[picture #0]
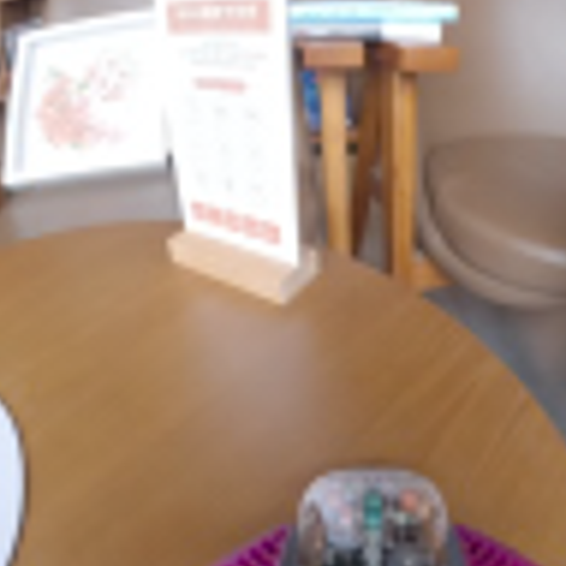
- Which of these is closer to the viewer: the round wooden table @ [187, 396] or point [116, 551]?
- That would be point [116, 551].
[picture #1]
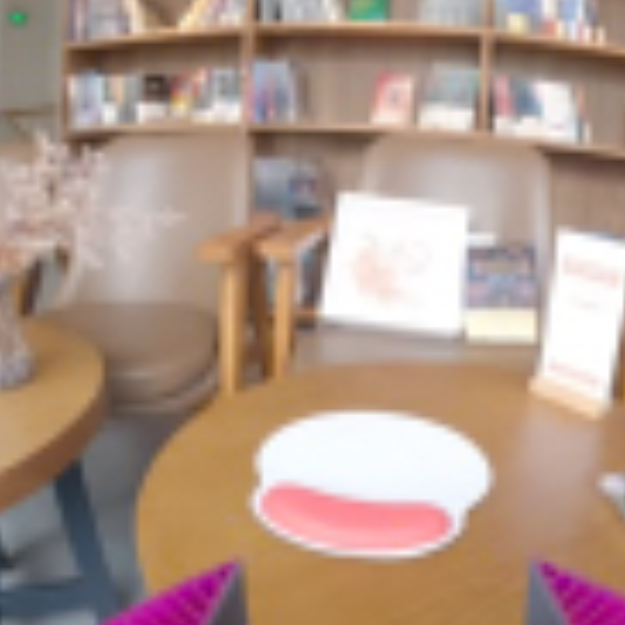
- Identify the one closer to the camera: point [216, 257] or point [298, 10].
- Point [216, 257], I think.
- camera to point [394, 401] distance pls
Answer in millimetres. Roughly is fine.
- Its depth is about 740 millimetres.
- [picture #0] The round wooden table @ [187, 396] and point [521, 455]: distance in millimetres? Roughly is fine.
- Close to 176 millimetres.
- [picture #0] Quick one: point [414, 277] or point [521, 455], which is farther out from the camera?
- Point [414, 277] is the farther one.
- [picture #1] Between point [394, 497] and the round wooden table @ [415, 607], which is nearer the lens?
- The round wooden table @ [415, 607], by the look of it.
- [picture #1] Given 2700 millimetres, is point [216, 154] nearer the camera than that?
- Yes.
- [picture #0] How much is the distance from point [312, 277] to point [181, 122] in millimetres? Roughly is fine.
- About 138 millimetres apart.
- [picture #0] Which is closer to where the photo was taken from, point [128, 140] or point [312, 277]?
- Point [312, 277] is in front.
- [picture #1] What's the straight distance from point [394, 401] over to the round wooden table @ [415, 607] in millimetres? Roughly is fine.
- 349 millimetres or so.
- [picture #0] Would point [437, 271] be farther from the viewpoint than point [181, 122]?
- Yes.
